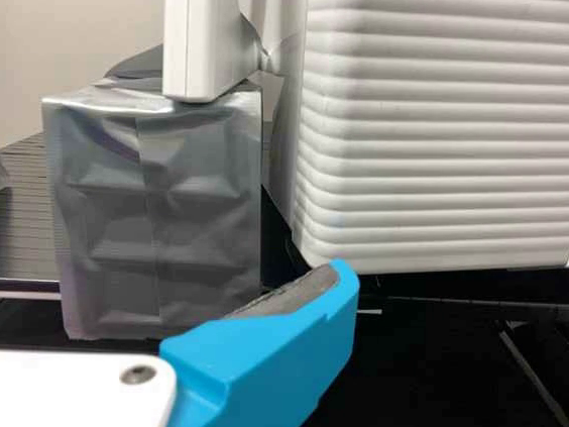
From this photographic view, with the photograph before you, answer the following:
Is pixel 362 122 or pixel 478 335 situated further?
pixel 478 335

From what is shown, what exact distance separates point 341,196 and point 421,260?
5.1 cm

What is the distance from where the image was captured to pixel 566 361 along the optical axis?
1.378 feet

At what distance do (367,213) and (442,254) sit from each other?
43 mm

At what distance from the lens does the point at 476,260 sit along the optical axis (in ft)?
0.677

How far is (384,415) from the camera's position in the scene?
372mm

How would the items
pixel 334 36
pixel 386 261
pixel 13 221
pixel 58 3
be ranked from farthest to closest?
pixel 58 3
pixel 13 221
pixel 386 261
pixel 334 36

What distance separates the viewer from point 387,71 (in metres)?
0.164

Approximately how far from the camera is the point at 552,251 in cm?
20.8

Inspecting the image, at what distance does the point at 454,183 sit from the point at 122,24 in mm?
865

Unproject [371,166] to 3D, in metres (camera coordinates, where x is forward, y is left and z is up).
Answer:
(0.180, -0.036, 0.019)

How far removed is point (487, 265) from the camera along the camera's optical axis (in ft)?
0.684

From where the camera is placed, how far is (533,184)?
0.193 meters

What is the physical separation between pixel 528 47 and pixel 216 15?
0.389 ft

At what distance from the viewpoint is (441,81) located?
0.168m

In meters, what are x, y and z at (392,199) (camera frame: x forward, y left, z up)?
(0.189, -0.046, 0.006)

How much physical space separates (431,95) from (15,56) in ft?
3.291

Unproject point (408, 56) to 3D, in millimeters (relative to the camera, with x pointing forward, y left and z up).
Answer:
(162, -45, 57)

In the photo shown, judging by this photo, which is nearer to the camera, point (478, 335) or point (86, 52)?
point (478, 335)

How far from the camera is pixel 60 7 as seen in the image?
871mm

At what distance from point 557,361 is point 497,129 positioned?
343 mm

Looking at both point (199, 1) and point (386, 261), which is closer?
point (199, 1)

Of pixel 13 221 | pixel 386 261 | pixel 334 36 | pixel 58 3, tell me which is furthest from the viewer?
pixel 58 3
